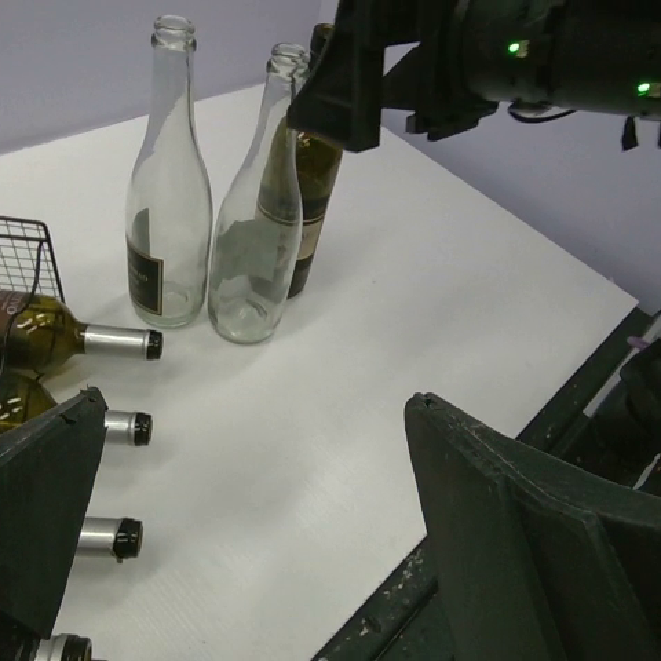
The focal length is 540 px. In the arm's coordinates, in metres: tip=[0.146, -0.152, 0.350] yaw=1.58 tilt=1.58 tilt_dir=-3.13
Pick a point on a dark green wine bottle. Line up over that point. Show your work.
Dark green wine bottle: pixel (46, 336)
Going straight down, the gripper lands at: (194, 649)
Gap right in the image ≈ -0.158 m
Gap up in the image ≈ 0.227 m
Image right, in the arm's axes = (cos(yaw), sin(yaw)) = (cos(1.58), sin(1.58)) = (-0.009, 1.000)
Image up, in the arm's axes = (-sin(yaw), cos(yaw)) = (-1.000, -0.009)
Move = gap right · image right + gap up · image up = -0.158 · (-0.009, 1.000) + 0.227 · (-1.000, -0.009) = (-0.226, -0.160) m
Target = tip + move = (0.146, -0.152) + (-0.226, -0.160) = (-0.080, -0.312) m
Distance to move = √((-0.226)² + (-0.160)²) = 0.277 m
Already lined up (within 0.02 m)? 0.277 ≥ 0.02, so no
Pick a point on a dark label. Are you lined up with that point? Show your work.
Dark label: pixel (146, 269)
Going straight down, the gripper lands at: (194, 649)
Gap right in the image ≈ -0.081 m
Gap up in the image ≈ 0.302 m
Image right, in the arm's axes = (cos(yaw), sin(yaw)) = (cos(1.58), sin(1.58)) = (-0.009, 1.000)
Image up, in the arm's axes = (-sin(yaw), cos(yaw)) = (-1.000, -0.009)
Move = gap right · image right + gap up · image up = -0.081 · (-0.009, 1.000) + 0.302 · (-1.000, -0.009) = (-0.301, -0.084) m
Target = tip + move = (0.146, -0.152) + (-0.301, -0.084) = (-0.155, -0.236) m
Distance to move = √((-0.301)² + (-0.084)²) = 0.313 m
Lined up (within 0.02 m)? 0.313 ≥ 0.02, so no
